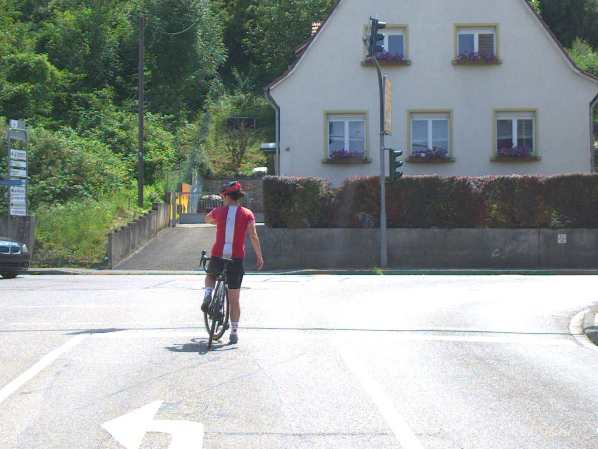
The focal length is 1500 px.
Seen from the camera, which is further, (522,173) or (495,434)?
(522,173)

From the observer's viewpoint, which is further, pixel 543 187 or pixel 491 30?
pixel 491 30

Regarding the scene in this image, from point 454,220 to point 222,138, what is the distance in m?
26.0

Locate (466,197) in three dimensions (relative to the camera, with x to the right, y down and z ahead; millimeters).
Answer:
(4497, -735, 40454)

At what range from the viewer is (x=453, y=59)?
45.8 metres

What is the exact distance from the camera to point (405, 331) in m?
17.0

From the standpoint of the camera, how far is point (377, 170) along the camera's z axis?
4596 cm

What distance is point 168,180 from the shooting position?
53.8 meters

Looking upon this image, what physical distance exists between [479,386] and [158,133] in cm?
4816

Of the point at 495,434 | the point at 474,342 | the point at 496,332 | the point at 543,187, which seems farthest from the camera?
the point at 543,187

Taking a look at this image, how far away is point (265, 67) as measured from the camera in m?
71.1

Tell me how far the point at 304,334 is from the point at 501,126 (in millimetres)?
30266

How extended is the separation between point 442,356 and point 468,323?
153 inches

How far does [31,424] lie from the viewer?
984 centimetres

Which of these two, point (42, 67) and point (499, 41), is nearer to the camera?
point (499, 41)

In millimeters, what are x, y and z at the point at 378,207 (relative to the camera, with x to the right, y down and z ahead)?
(2157, -459, 40623)

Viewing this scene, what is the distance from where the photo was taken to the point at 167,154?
58.0 metres

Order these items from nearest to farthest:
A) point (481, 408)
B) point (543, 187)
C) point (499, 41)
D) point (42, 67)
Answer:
point (481, 408), point (543, 187), point (499, 41), point (42, 67)

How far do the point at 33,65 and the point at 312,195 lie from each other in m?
19.5

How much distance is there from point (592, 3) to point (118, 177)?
109 feet

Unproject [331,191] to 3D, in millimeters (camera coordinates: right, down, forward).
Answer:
(877, -882, 40722)

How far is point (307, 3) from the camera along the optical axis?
70.9 metres

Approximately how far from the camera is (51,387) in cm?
1164
